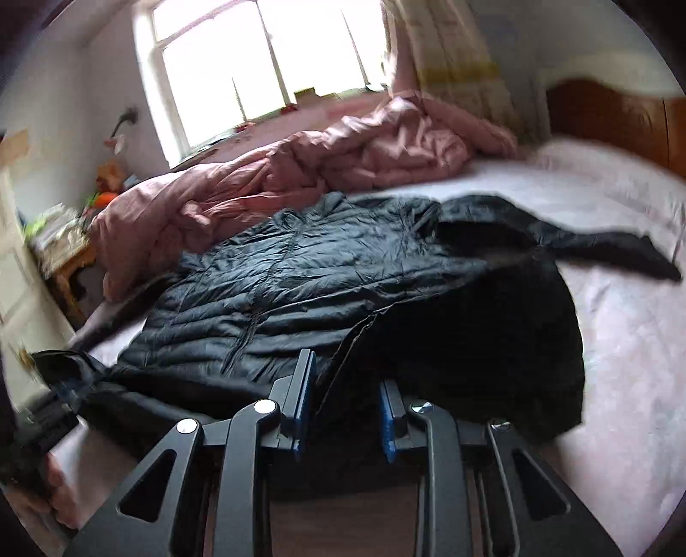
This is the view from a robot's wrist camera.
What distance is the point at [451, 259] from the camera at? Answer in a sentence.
In this image, the depth of the point at [451, 259] is roughly 0.279 m.
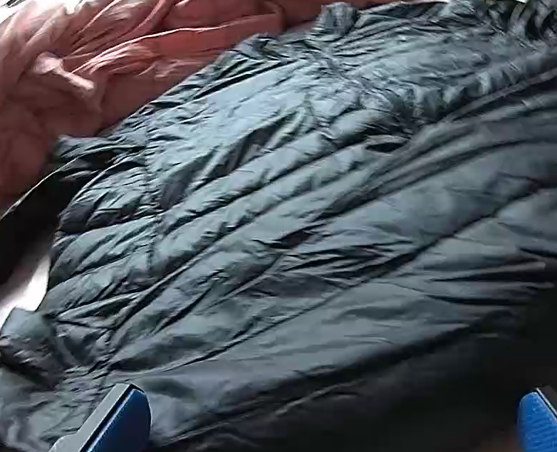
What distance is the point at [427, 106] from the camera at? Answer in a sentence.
In this image, the depth of the point at [427, 106] is roughly 0.269 m.
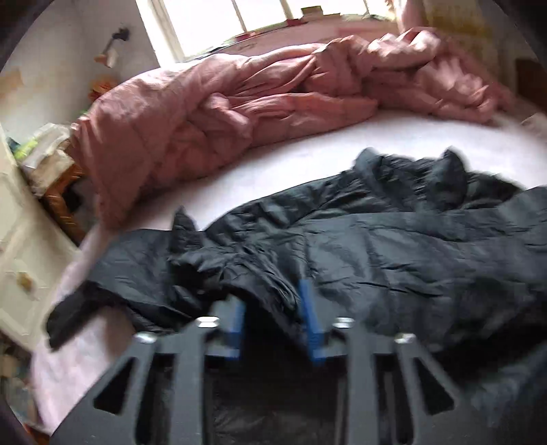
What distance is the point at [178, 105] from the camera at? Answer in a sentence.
In this image, the depth of the point at [178, 105] is roughly 0.321 m.
